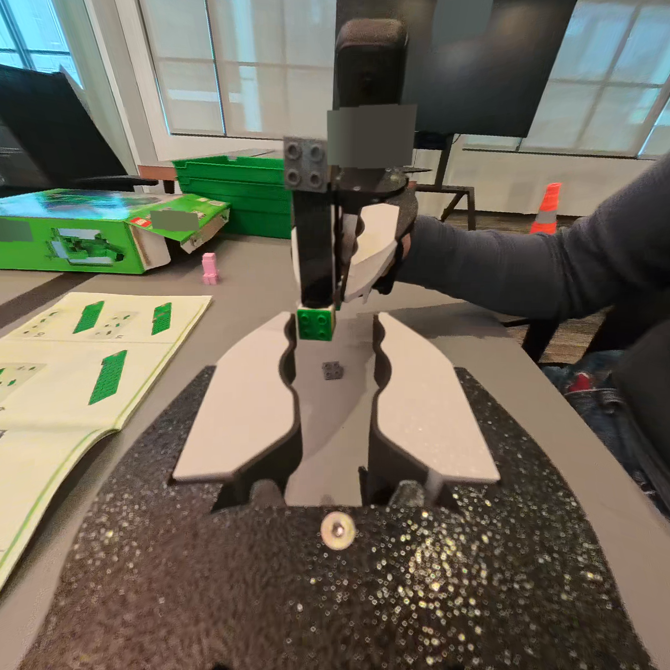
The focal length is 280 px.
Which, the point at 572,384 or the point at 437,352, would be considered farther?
the point at 572,384

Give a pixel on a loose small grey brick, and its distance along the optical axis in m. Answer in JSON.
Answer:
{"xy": [333, 370], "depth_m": 0.262}

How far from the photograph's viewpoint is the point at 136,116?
320.7 cm

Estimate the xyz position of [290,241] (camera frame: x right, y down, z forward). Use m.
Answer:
(-0.091, -0.193, 0.578)

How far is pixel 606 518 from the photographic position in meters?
0.173

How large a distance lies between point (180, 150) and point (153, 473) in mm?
4602

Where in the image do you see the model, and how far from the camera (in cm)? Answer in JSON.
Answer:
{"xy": [313, 246], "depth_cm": 12.2}

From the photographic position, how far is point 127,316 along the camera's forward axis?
324 mm

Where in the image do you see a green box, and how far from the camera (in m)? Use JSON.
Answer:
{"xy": [72, 235], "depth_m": 0.381}

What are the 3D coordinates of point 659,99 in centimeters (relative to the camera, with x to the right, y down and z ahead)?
(361.9, -262.9, 313.9)

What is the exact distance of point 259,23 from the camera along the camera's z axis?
9.629 feet

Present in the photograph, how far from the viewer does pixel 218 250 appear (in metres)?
0.515

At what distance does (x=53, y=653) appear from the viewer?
4.0 cm

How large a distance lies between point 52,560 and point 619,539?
12.22 inches

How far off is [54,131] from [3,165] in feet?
7.692

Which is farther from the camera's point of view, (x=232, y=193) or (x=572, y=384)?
(x=232, y=193)

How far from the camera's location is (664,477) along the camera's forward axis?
0.212m

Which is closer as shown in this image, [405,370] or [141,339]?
[405,370]

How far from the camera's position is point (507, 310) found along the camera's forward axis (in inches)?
13.59

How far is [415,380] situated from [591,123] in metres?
5.008

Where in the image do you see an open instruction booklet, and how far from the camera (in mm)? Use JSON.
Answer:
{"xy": [90, 362], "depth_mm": 258}
